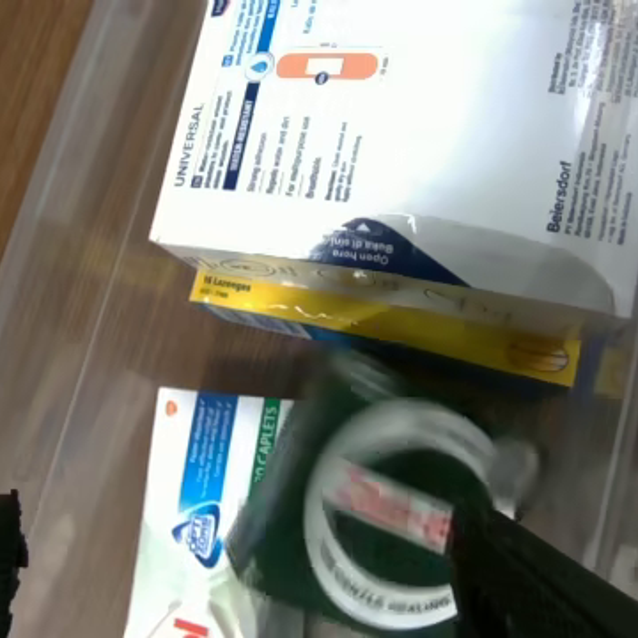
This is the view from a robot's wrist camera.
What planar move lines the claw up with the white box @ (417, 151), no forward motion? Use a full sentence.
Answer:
In the plane perpendicular to the gripper's axis, the tool must move to align with the white box @ (417, 151) by 3.9 cm right and 5.1 cm up.
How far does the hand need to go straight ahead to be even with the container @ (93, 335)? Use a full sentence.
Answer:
Depth-wise, along the approach, the container @ (93, 335) lies in front of the fingers by 14.0 cm.
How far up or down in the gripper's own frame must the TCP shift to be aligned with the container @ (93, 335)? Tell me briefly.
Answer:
It's 3.8 cm down in the gripper's frame.
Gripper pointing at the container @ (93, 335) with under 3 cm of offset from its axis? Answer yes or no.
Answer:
no
